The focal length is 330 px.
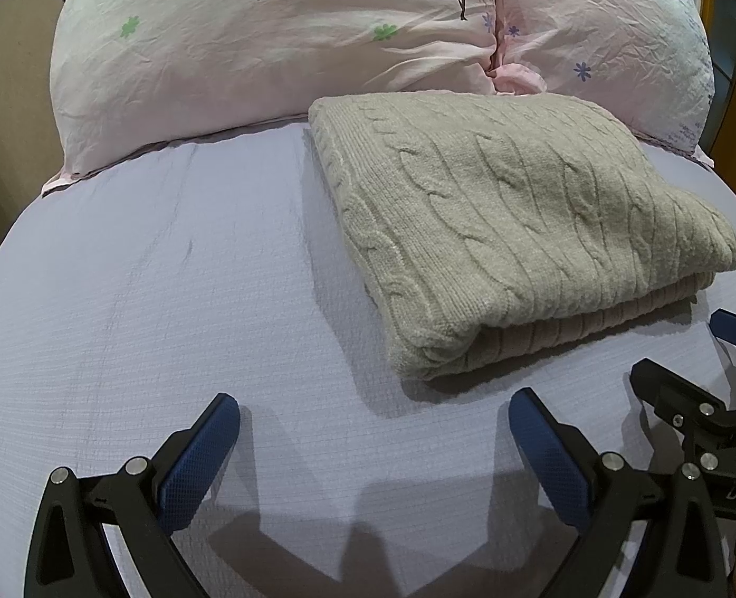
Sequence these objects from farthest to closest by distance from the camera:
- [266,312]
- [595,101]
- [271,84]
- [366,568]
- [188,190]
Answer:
[595,101] → [271,84] → [188,190] → [266,312] → [366,568]

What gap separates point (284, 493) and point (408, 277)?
7.8 cm

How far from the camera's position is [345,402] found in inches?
4.22

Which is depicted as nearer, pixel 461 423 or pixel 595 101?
pixel 461 423

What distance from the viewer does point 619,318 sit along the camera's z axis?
117mm

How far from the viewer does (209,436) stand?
0.082 metres

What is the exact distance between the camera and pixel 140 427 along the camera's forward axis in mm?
97

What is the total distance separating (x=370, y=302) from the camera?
0.437 ft

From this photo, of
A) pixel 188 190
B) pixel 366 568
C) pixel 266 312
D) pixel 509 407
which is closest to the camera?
pixel 366 568

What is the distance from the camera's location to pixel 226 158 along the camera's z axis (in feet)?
0.716

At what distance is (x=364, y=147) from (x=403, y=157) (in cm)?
1.8

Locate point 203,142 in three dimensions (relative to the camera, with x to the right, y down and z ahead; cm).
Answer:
(-15.2, -14.4, 24.9)

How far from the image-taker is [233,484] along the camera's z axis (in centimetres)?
8.8

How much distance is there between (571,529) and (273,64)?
1.152ft

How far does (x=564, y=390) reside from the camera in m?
0.106

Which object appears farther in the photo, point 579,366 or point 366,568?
point 579,366

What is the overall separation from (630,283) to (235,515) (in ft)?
0.561

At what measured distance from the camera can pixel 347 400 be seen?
108 mm

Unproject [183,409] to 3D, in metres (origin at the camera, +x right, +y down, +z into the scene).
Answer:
(-0.069, 0.041, 0.103)

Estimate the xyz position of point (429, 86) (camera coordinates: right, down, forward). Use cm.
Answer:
(5.8, -20.6, 26.4)

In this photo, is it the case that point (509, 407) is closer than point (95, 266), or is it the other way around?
point (509, 407)

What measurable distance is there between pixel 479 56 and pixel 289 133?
213 millimetres

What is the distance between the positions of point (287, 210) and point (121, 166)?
242 mm
